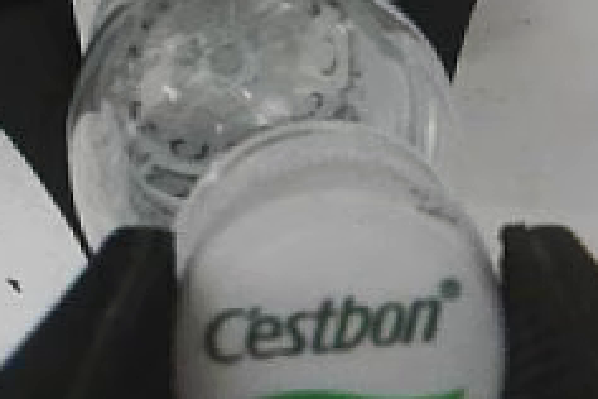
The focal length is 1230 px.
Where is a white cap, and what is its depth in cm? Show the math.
Pixel: (336, 349)
Opposite edges: (177, 322), (499, 315)
Apparent size = √((499 - 177)² + (322 - 315)²) = 322 px
Real size ≈ 2.9 cm
Distance = focal length × real size / apparent size = 1230 × 2.9 / 322 = 11.1 cm
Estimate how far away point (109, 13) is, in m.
0.191
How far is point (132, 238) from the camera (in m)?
0.113
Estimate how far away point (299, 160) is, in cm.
11.5
